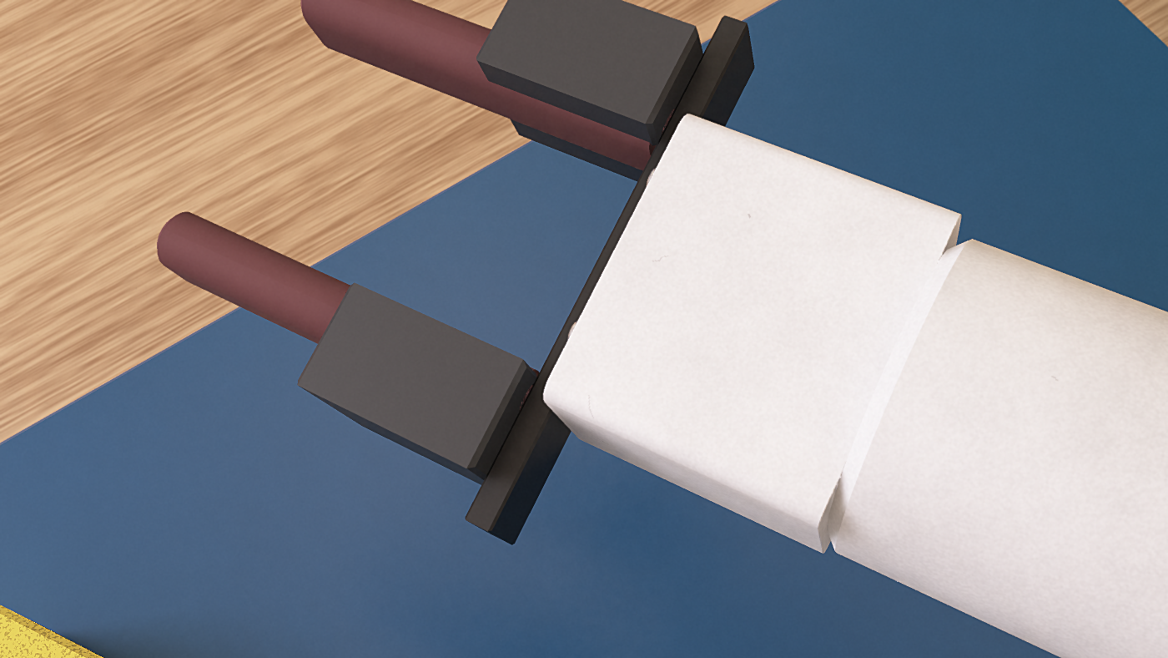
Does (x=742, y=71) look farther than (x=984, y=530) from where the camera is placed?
Yes

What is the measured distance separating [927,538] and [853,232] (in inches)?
2.22

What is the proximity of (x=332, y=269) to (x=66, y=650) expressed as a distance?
15.1cm

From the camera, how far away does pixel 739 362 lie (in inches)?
9.20

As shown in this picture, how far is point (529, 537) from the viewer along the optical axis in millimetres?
400

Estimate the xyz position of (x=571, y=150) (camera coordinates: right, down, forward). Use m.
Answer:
(-0.003, -0.040, 0.291)

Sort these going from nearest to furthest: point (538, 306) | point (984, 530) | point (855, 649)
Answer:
point (984, 530)
point (855, 649)
point (538, 306)

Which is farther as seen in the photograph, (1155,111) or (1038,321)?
(1155,111)

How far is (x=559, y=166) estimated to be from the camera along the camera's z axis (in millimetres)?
456

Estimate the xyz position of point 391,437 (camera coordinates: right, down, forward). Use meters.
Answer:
(-0.040, 0.022, 0.267)

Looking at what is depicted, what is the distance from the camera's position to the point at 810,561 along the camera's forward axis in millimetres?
393

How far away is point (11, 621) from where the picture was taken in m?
0.355

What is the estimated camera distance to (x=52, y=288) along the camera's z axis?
1436 millimetres

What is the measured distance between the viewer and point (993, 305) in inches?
8.61

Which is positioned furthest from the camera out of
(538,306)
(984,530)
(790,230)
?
(538,306)

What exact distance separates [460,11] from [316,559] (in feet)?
4.130

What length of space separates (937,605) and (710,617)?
0.067m

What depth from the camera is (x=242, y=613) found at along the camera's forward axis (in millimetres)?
394

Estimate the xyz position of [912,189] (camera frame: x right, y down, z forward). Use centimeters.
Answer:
(11.3, -4.8, 44.6)

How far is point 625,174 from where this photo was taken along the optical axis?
0.950ft

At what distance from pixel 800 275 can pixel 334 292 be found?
95 mm

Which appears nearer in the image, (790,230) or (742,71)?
(790,230)
